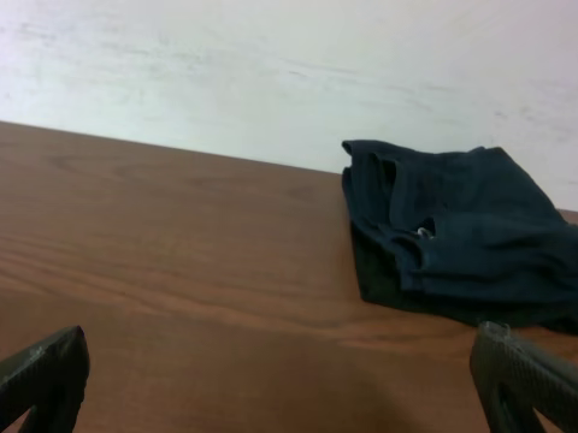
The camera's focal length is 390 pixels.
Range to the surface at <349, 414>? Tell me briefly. About 0.270 m.
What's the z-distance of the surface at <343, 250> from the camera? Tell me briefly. I'd estimate 0.439 m.
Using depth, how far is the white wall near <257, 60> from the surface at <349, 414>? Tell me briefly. I get 0.457 m.
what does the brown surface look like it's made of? wood, or something wood-look
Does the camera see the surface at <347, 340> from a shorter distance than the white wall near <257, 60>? yes
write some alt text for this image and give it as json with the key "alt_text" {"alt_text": "dark folded cloth on a brown wooden-looking surface against a pale wall, seen from between two black gripper fingers"}
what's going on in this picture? a dark, folded piece of fabric lies on a brown surface in front of a pale wall, with the black tips of a gripper poking in at the bottom corners.
